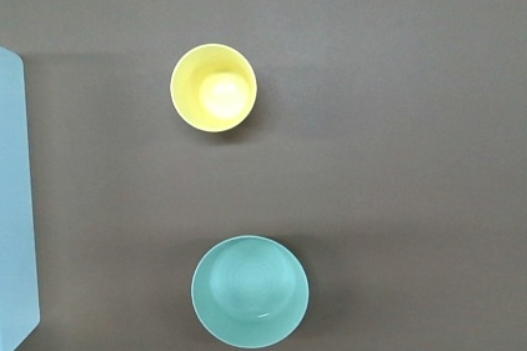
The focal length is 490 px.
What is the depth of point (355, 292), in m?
0.537
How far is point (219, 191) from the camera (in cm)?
52.4
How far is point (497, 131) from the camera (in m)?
0.507
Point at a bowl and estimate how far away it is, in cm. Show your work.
Pixel: (249, 281)
Edges: (191, 291), (307, 291)
Size in pixels = 307 − 191 = 116 px
Real size ≈ 12.2 cm
Distance = focal length × real size ÷ size in pixels = 490 × 12.2 ÷ 116 = 51.5 cm
